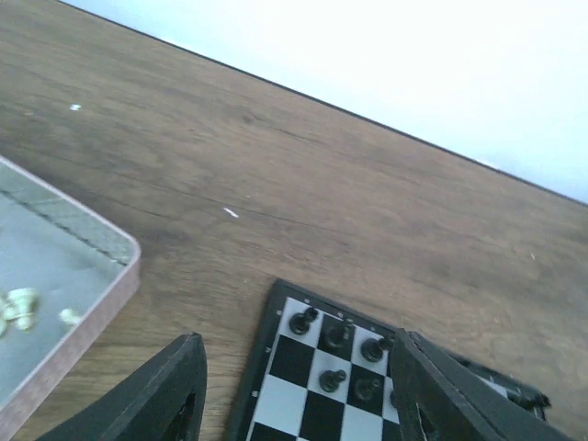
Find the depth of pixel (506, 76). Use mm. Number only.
511
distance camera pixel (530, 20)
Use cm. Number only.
45.1
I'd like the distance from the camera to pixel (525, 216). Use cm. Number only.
55.7
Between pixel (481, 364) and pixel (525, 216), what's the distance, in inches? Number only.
12.0
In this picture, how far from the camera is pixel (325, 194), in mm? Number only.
413
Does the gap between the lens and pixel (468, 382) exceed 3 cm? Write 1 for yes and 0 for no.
1
